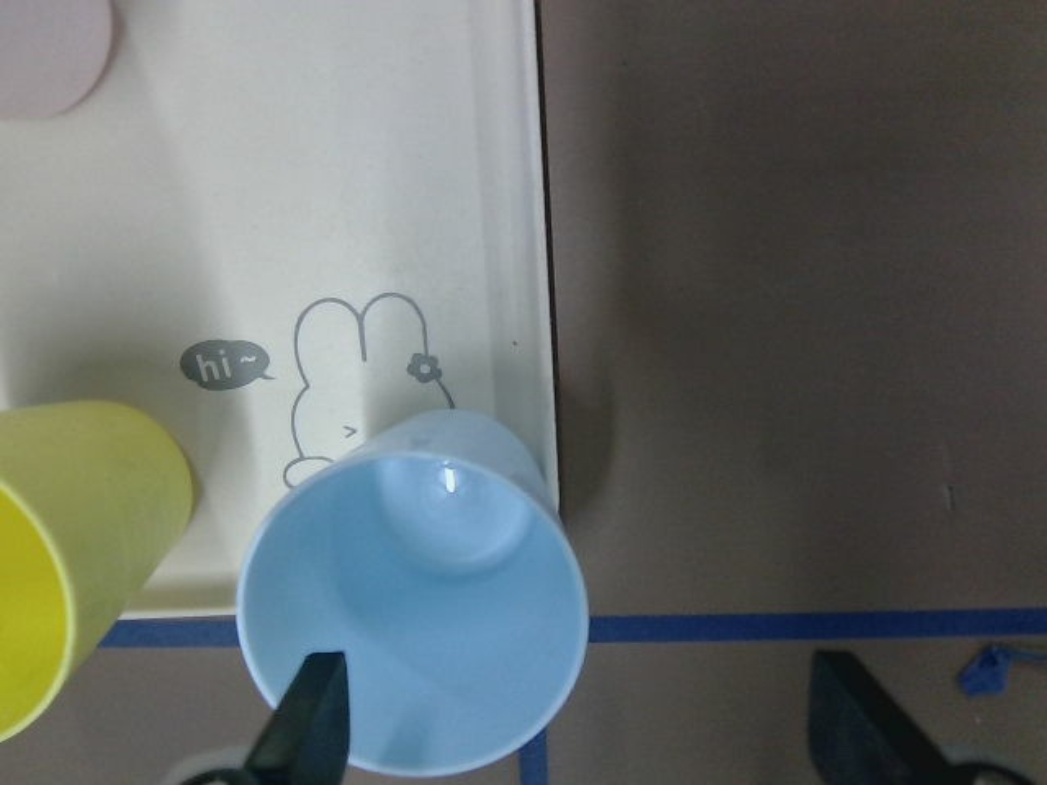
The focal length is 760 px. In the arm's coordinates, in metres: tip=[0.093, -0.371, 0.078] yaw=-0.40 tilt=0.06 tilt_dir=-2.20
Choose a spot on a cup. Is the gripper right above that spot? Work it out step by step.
Cup: pixel (419, 560)
Where the gripper would land: (584, 649)
Gap right in the picture: about -0.050 m
Gap up in the picture: about -0.010 m, after correcting for the viewing angle (in raw pixels, the point is above the landing spot)
Picture right, in the arm's axes = (cos(yaw), sin(yaw)) = (cos(-0.40), sin(-0.40)) = (0.921, -0.389)
Picture up, in the arm's axes = (-sin(yaw), cos(yaw)) = (0.389, 0.921)
Move = gap right * picture right + gap up * picture up = -0.050 * (0.921, -0.389) + (-0.010) * (0.389, 0.921) = (-0.050, 0.010) m
Target = tip + move = (0.093, -0.371) + (-0.050, 0.010) = (0.043, -0.361) m
Length of the move = sqrt((-0.050)^2 + 0.010^2) = 0.051 m
Lined up (within 0.02 m)? 0.051 >= 0.02, so no
